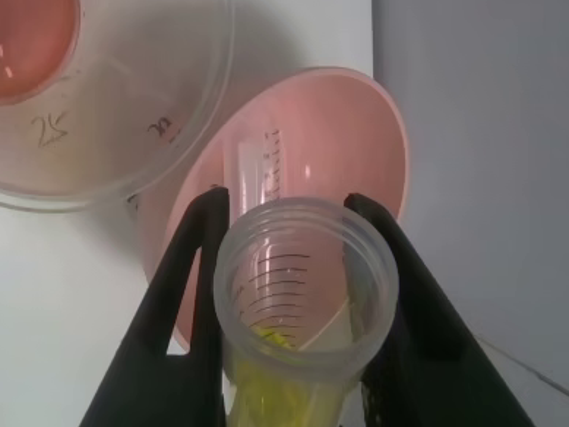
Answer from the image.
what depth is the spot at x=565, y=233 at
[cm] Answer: About 28 cm
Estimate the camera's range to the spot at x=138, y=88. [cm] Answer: About 22 cm
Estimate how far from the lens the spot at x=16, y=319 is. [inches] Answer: About 9 in
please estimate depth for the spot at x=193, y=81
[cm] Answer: About 24 cm
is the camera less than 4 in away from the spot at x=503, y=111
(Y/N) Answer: N
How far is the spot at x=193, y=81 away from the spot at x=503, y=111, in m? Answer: About 0.17 m
